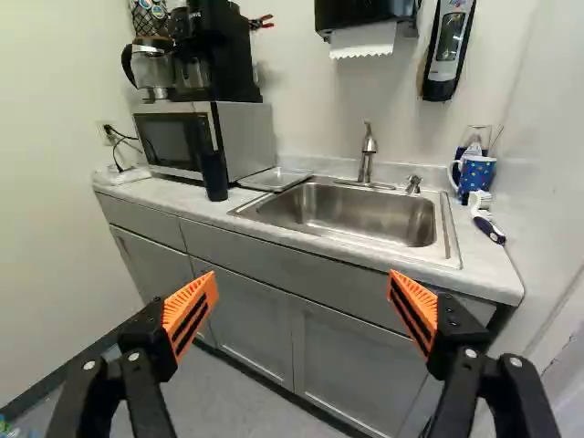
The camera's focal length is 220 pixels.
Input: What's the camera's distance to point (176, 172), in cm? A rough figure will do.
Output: roughly 98 cm
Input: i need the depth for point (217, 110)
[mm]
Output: roughly 766 mm
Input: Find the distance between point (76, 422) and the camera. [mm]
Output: roughly 77 mm
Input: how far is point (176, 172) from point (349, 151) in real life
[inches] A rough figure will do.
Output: roughly 31 in
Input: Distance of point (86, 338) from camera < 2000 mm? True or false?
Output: true
